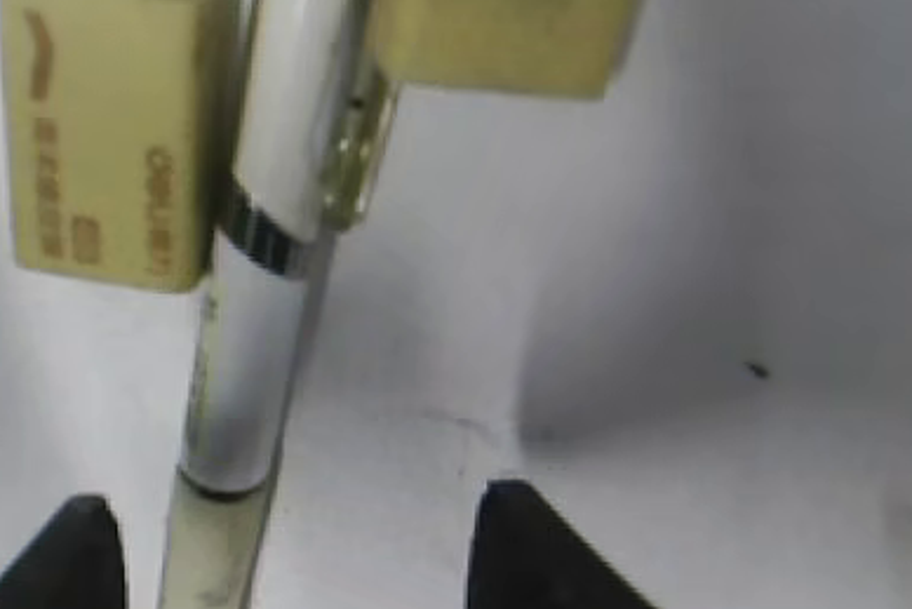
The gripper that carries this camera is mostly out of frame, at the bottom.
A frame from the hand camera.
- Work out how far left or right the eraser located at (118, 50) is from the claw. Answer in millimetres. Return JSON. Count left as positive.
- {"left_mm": 17}
